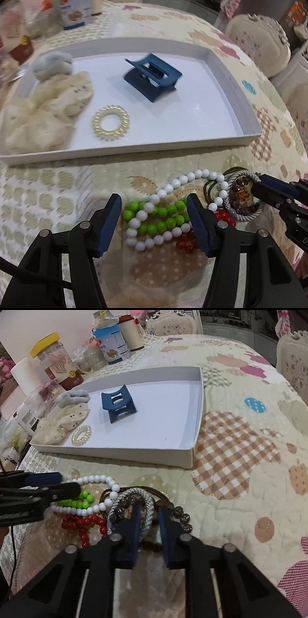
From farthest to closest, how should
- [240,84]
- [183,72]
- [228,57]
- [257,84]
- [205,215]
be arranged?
[228,57], [257,84], [240,84], [183,72], [205,215]

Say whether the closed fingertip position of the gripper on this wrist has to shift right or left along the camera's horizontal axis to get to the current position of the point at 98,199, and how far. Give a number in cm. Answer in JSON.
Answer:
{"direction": "left", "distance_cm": 5.4}

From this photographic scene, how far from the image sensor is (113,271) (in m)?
0.10

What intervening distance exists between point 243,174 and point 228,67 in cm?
26.8

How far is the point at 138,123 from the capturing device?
0.16 metres

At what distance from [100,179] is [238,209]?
153 millimetres

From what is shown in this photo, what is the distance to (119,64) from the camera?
20.1 centimetres

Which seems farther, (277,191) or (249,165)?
(249,165)

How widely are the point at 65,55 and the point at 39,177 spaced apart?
172 mm

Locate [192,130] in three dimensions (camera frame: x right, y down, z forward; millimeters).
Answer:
(47, -28, 172)

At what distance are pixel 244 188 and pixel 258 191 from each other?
0.02 meters

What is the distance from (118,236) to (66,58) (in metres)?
0.24

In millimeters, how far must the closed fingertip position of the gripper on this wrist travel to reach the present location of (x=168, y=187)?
17

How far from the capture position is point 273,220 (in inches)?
5.75

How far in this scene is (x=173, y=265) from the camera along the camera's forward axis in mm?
114

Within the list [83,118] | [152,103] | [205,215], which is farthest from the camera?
[152,103]

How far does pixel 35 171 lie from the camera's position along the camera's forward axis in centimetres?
12.4

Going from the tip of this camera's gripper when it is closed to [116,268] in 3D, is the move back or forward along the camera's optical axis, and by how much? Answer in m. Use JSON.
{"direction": "back", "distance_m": 0.024}

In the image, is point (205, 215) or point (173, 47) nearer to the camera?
point (205, 215)

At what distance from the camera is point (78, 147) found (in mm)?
140

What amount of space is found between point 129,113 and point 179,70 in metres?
0.13

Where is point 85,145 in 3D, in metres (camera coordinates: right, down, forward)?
(-0.072, -0.010, 0.142)

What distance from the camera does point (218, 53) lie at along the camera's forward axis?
11.61 inches

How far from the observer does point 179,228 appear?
4.82 inches

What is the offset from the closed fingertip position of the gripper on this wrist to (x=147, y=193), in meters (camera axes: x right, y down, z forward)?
(-0.007, -0.002, 0.009)

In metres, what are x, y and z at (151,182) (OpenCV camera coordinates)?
(-0.002, 0.029, 0.143)

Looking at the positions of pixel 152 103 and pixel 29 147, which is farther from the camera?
pixel 152 103
